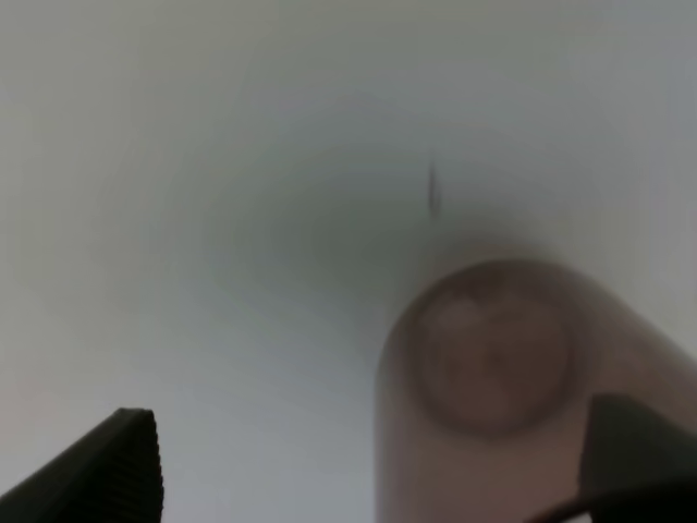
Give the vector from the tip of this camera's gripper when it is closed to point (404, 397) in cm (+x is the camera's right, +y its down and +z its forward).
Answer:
(1.0, 0.5, 5.4)

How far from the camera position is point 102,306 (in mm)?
170

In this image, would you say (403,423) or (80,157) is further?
(403,423)

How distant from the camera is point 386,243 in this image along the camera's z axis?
0.544ft

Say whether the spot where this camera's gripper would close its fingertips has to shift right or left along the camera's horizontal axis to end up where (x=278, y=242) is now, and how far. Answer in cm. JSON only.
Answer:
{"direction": "left", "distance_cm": 2.2}

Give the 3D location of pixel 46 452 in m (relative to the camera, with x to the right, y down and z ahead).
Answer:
(-0.084, 0.051, 0.181)

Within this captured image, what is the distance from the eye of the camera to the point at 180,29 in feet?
0.497

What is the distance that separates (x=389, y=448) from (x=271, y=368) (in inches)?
1.55

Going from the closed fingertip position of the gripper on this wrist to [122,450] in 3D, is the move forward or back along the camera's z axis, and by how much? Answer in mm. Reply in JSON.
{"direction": "back", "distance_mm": 20}

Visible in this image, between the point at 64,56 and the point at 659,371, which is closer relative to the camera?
the point at 64,56

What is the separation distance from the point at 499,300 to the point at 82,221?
10.6 centimetres

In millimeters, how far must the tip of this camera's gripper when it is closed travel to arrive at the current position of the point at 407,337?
52

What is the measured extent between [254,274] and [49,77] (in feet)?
0.214

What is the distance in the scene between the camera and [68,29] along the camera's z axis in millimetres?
151

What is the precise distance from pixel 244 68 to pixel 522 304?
0.296 ft

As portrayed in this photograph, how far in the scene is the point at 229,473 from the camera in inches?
7.23

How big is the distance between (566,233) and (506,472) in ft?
0.216

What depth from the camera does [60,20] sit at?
15.1 cm

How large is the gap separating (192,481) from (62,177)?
0.088m

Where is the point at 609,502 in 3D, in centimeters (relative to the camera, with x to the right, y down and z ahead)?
(4.3, 4.0, 11.2)

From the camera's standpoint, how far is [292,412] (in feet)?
0.586

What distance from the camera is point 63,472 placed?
95 millimetres

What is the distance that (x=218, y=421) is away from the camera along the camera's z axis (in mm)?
179

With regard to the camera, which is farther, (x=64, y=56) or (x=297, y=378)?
(x=297, y=378)

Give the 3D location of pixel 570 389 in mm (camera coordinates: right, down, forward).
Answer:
(58, 33, 178)
